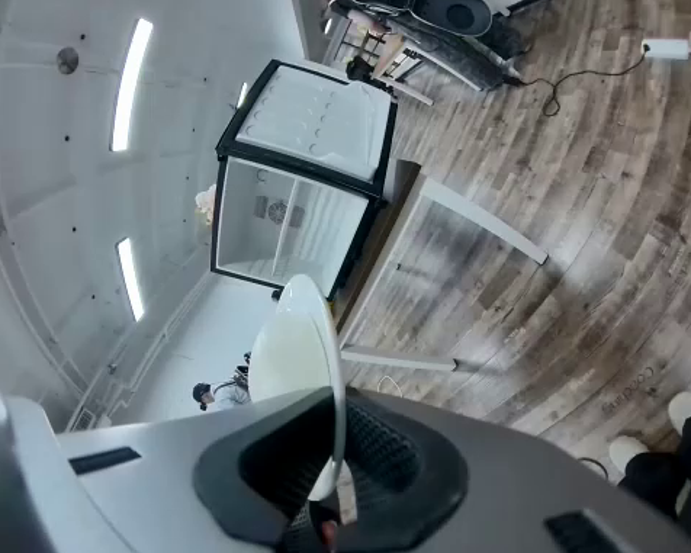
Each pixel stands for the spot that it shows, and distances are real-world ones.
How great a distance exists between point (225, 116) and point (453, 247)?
16.444 ft

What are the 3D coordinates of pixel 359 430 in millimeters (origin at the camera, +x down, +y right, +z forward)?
(67, 6, 84)

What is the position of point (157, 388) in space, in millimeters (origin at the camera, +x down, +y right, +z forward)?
(2045, -3474, 3020)

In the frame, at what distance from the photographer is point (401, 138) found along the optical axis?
2743 millimetres

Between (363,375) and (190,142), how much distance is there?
17.551 ft

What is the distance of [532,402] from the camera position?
0.643m

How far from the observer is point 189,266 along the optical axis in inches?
188.87

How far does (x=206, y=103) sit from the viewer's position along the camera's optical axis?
3328mm

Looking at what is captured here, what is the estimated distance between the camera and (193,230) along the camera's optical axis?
4784mm

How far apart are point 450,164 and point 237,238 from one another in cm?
167.2

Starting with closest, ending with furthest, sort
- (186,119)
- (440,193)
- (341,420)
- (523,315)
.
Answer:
(341,420), (440,193), (523,315), (186,119)

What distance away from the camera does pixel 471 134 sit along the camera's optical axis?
1394 mm

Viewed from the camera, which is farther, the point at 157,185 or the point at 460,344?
the point at 157,185

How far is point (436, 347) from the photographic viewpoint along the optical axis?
1.283 metres

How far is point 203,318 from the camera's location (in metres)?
4.169

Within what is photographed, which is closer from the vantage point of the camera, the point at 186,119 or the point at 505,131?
the point at 505,131

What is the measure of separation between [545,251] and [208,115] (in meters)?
5.581

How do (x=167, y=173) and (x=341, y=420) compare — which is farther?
(x=167, y=173)

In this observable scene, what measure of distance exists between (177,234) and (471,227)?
564.5 centimetres

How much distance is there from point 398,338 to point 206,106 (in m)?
5.371

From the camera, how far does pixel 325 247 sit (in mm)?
934

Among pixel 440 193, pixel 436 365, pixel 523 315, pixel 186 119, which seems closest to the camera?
pixel 440 193

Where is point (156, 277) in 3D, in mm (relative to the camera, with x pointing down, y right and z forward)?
(5, -4186, 3959)
